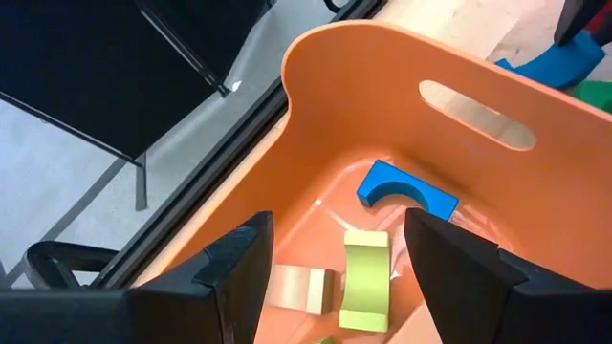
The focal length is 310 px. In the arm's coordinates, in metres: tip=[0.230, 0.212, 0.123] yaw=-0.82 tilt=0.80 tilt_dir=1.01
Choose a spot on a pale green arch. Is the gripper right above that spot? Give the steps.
Pale green arch: pixel (367, 282)
Going straight down, the gripper lands at: (366, 267)
Offset right in the image ≈ 0.000 m
Offset up in the image ≈ -0.008 m
Image right, in the arm's axes = (cos(yaw), sin(yaw)) = (cos(-0.82), sin(-0.82)) = (0.682, -0.731)
Image up, in the arm's axes = (-sin(yaw), cos(yaw)) = (0.731, 0.682)
Move = offset right × image right + offset up × image up = 0.000 × (0.682, -0.731) + (-0.008) × (0.731, 0.682) = (-0.006, -0.005) m
Goal = tip + move = (0.230, 0.212) + (-0.006, -0.005) = (0.224, 0.207) m
Length of the move = √((-0.006)² + (-0.005)²) = 0.008 m
Lined up (within 0.02 m)? 0.008 < 0.02, so yes
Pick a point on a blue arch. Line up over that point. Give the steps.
Blue arch: pixel (406, 191)
Going straight down, the gripper lands at: (366, 267)
Offset right in the image ≈ 0.032 m
Offset up in the image ≈ 0.051 m
Image right, in the arm's axes = (cos(yaw), sin(yaw)) = (cos(-0.82), sin(-0.82)) = (0.682, -0.731)
Image up, in the arm's axes = (-sin(yaw), cos(yaw)) = (0.731, 0.682)
Move = offset right × image right + offset up × image up = 0.032 × (0.682, -0.731) + 0.051 × (0.731, 0.682) = (0.059, 0.011) m
Goal = tip + move = (0.230, 0.212) + (0.059, 0.011) = (0.289, 0.223) m
Length of the move = √(0.059² + 0.011²) = 0.060 m
Lined up already (within 0.02 m)? 0.060 ≥ 0.02, so no
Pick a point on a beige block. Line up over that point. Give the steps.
Beige block: pixel (300, 287)
Going straight down, the gripper lands at: (366, 267)
Offset right in the image ≈ -0.044 m
Offset up in the image ≈ -0.011 m
Image right, in the arm's axes = (cos(yaw), sin(yaw)) = (cos(-0.82), sin(-0.82)) = (0.682, -0.731)
Image up, in the arm's axes = (-sin(yaw), cos(yaw)) = (0.731, 0.682)
Move = offset right × image right + offset up × image up = -0.044 × (0.682, -0.731) + (-0.011) × (0.731, 0.682) = (-0.038, 0.025) m
Goal = tip + move = (0.230, 0.212) + (-0.038, 0.025) = (0.192, 0.237) m
Length of the move = √((-0.038)² + 0.025²) = 0.045 m
Lined up already (within 0.02 m)? 0.045 ≥ 0.02, so no
